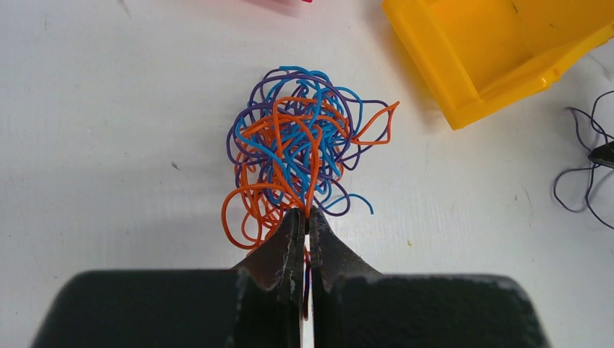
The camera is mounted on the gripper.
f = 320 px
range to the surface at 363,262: 8.5 centimetres
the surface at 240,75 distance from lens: 23.5 centimetres
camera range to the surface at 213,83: 22.9 centimetres
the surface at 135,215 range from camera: 20.2 centimetres
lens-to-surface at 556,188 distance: 31.8 centimetres
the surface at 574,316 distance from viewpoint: 30.0 centimetres
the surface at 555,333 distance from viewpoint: 29.1 centimetres
